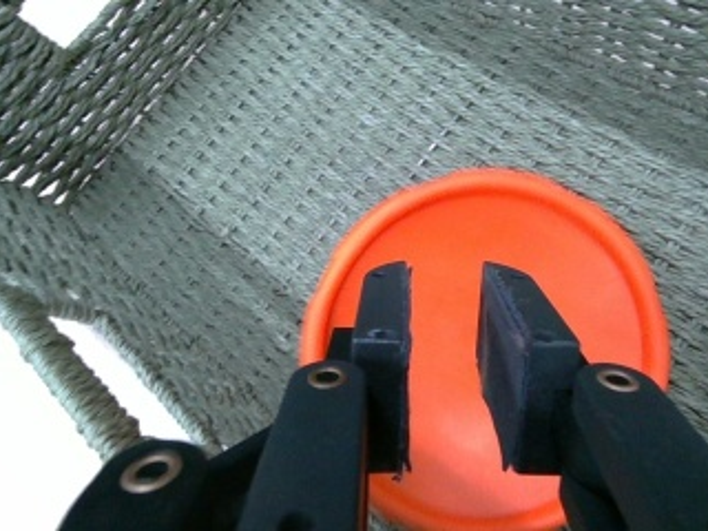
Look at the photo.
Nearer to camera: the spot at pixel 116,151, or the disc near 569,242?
The disc near 569,242
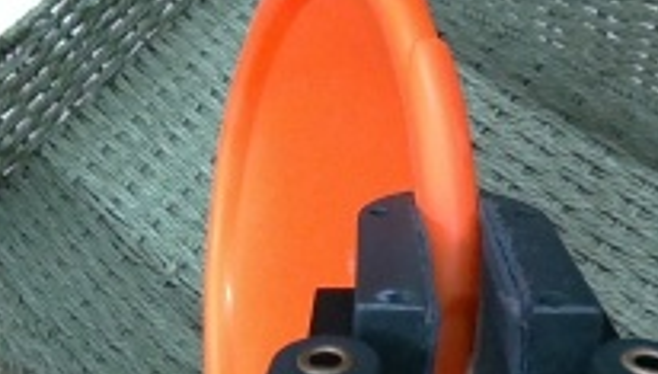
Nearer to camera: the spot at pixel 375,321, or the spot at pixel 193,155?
The spot at pixel 375,321
